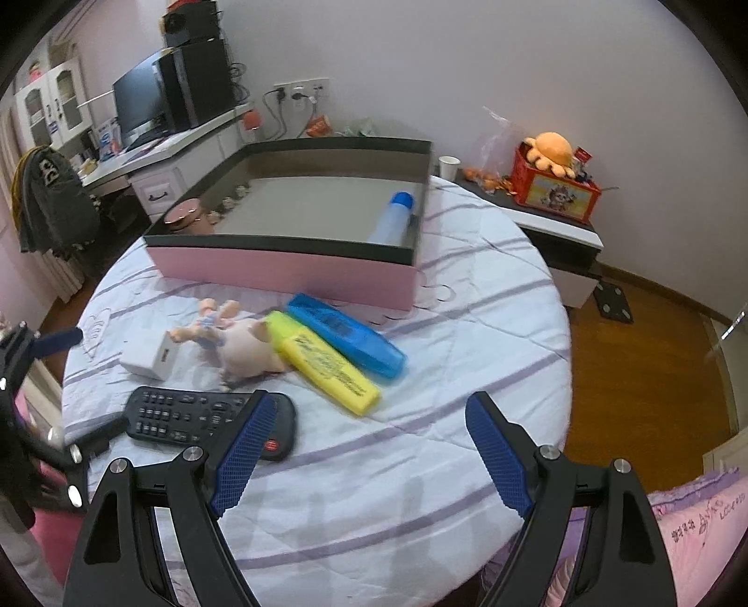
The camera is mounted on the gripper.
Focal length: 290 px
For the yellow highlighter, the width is 2.5 centimeters.
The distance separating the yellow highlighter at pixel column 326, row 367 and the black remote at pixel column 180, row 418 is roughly 11.1 centimeters.
